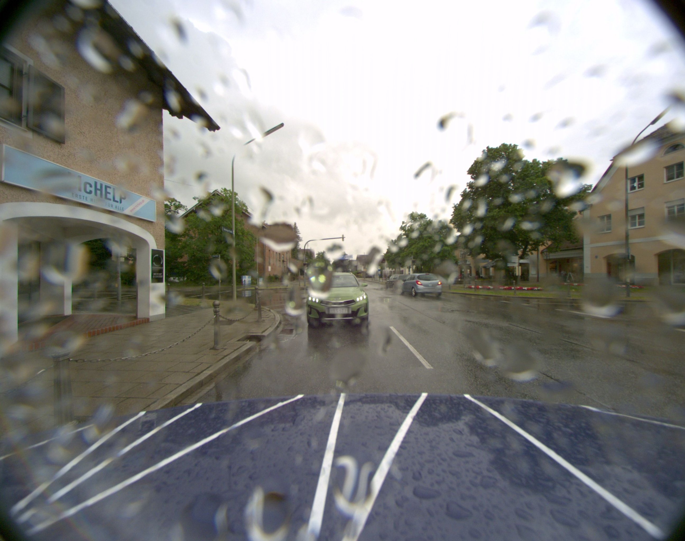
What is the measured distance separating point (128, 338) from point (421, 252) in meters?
46.5

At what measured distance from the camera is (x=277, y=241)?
167ft

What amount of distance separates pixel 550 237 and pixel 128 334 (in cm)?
2657

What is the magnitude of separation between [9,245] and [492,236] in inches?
995

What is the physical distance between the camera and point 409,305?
37.2ft

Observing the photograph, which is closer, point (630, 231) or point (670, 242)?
point (670, 242)

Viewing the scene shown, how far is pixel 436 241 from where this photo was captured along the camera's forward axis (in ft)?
128

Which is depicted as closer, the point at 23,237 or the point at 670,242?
the point at 23,237

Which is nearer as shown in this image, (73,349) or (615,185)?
(73,349)

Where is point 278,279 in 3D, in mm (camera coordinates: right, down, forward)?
(-12553, 1209, 45993)

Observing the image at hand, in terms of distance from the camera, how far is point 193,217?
3188 cm

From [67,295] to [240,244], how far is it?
23418 millimetres

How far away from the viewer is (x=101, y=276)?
28.4 m

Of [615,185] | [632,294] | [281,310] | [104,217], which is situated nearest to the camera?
[104,217]

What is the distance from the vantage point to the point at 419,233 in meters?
40.7

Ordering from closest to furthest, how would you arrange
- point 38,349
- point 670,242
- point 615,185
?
1. point 38,349
2. point 670,242
3. point 615,185

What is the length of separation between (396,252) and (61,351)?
182 feet

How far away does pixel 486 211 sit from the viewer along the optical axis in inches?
842

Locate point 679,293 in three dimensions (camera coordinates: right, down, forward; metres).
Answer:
(20.10, 1.24, 14.41)

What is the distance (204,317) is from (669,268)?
3346 centimetres

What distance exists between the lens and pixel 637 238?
20.1 metres

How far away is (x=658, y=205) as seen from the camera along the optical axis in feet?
61.9

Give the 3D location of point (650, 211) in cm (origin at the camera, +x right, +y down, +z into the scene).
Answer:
(2462, -490, 1933)
